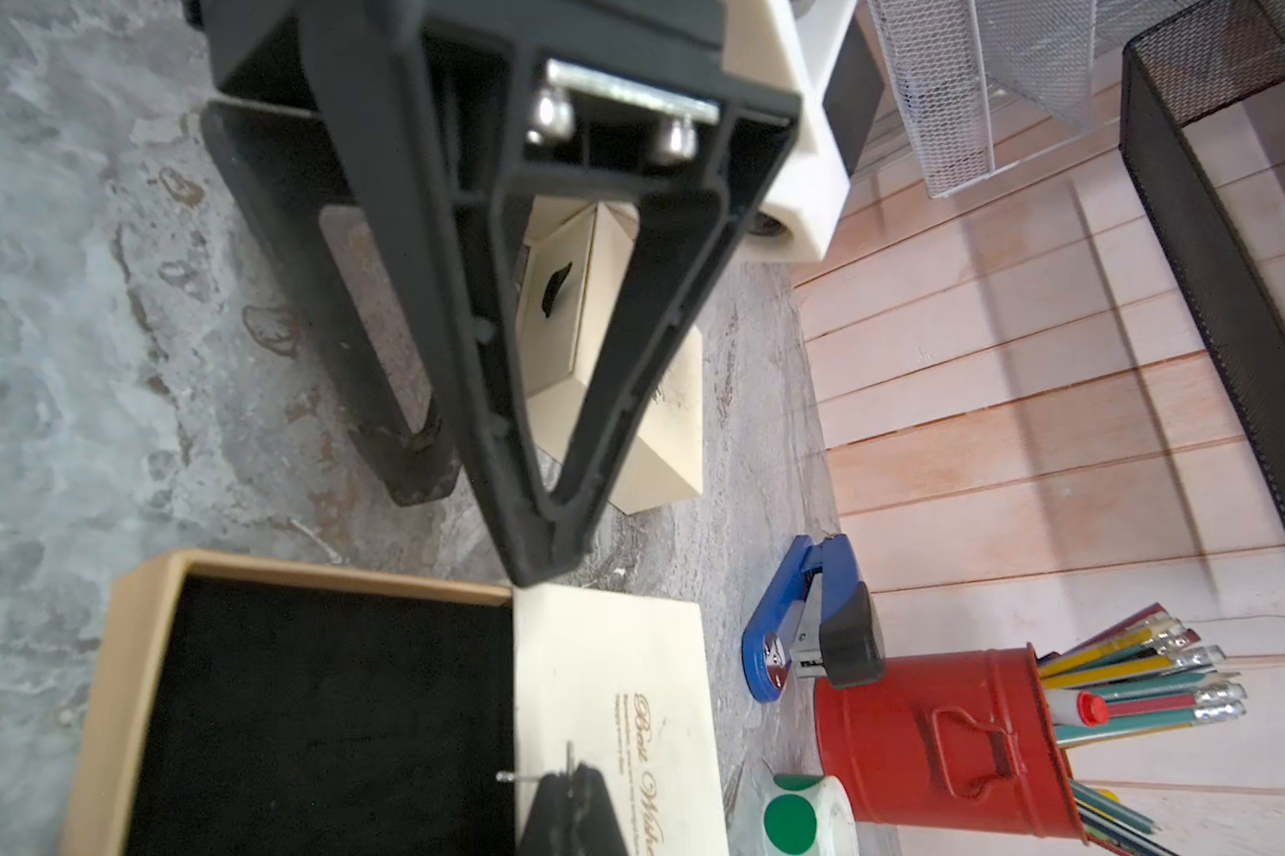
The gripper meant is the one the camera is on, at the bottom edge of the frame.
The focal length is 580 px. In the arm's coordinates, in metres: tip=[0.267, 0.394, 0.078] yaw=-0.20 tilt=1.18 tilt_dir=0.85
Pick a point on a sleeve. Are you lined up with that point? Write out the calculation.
Sleeve: pixel (622, 683)
Spot straight below the gripper: (364, 801)
Error right in the image: about 0.049 m
Error up in the image: about 0.026 m
Image right, in the arm's axes = (cos(yaw), sin(yaw)) = (cos(-0.20), sin(-0.20)) = (0.980, -0.199)
Image up, in the arm's axes = (-sin(yaw), cos(yaw)) = (0.199, 0.980)
Move = error right * image right + error up * image up = 0.049 * (0.980, -0.199) + 0.026 * (0.199, 0.980) = (0.053, 0.016) m
Target = tip + move = (0.267, 0.394) + (0.053, 0.016) = (0.320, 0.410) m
Length of the move = sqrt(0.053^2 + 0.016^2) = 0.055 m
Lined up (within 0.02 m)? 0.055 >= 0.02, so no
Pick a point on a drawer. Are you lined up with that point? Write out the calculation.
Drawer: pixel (135, 683)
Spot straight below the gripper: (364, 801)
Error right in the image: about -0.057 m
Error up in the image: about 0.015 m
Image right, in the arm's axes = (cos(yaw), sin(yaw)) = (cos(-0.20), sin(-0.20)) = (0.980, -0.199)
Image up, in the arm's axes = (-sin(yaw), cos(yaw)) = (0.199, 0.980)
Move = error right * image right + error up * image up = -0.057 * (0.980, -0.199) + 0.015 * (0.199, 0.980) = (-0.053, 0.026) m
Target = tip + move = (0.267, 0.394) + (-0.053, 0.026) = (0.214, 0.420) m
Length of the move = sqrt((-0.053)^2 + 0.026^2) = 0.059 m
Lined up (within 0.02 m)? 0.059 >= 0.02, so no
